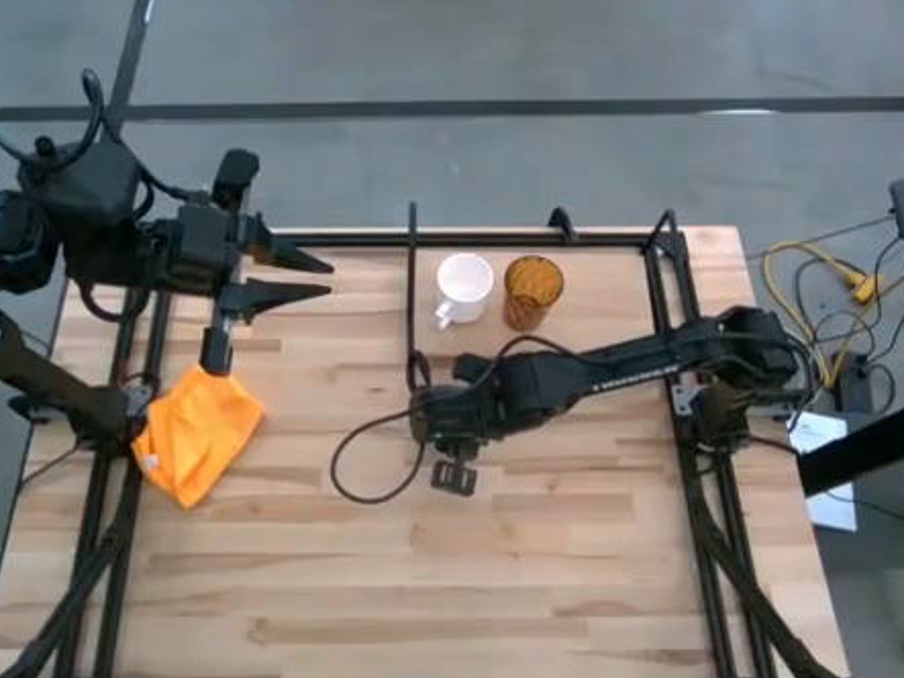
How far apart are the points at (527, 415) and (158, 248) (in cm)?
39.9
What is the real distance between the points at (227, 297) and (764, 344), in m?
0.539
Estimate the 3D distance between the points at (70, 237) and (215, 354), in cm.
13.1
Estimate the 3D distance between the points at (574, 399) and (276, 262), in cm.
34.8
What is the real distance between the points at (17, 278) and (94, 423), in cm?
43.4
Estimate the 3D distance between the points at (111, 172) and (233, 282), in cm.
12.3
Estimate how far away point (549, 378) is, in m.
0.681
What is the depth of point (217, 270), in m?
0.473
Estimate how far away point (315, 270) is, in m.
0.559
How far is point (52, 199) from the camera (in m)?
0.431
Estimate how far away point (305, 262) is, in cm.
54.6
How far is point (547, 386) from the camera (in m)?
0.678
